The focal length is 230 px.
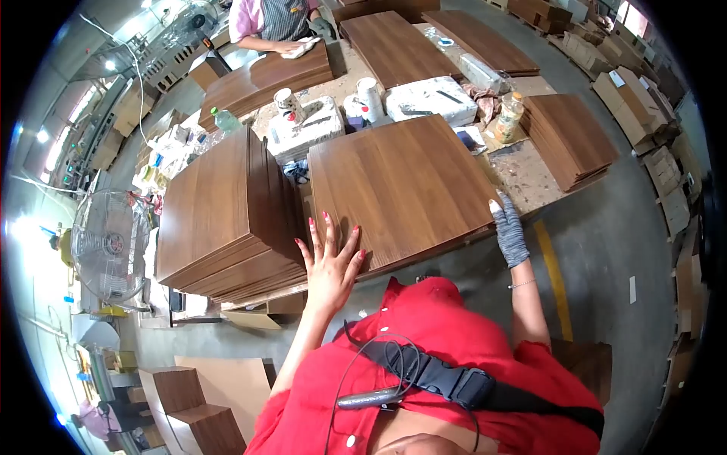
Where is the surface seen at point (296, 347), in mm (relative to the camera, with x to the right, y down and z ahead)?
(-121, 211, 370)

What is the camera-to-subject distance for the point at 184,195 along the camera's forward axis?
461 mm

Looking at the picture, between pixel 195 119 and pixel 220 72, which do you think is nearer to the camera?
pixel 195 119

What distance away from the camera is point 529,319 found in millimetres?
311

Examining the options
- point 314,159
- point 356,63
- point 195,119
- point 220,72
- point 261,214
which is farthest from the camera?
point 220,72

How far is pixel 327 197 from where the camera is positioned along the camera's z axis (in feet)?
1.67

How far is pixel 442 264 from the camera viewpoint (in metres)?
1.43

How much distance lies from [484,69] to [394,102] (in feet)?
1.47

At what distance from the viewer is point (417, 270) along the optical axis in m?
1.42

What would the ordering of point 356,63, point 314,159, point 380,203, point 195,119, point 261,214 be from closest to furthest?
point 261,214, point 380,203, point 314,159, point 356,63, point 195,119

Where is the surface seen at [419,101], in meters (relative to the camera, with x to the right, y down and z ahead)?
(0.185, -0.430, 0.675)

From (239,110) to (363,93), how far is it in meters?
0.70

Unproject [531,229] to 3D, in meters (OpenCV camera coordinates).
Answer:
(1.114, -0.006, 1.250)

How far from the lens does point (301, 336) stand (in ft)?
1.23

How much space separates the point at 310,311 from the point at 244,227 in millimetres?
187

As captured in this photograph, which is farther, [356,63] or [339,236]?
[356,63]

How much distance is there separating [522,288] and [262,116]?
3.798ft

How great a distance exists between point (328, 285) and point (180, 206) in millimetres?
432

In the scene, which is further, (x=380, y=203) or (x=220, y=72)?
(x=220, y=72)

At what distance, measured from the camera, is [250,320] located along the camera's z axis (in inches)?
53.28

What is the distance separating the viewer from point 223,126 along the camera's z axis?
818mm

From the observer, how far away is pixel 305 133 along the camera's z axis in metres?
0.72

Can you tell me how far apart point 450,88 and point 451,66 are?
0.626 ft
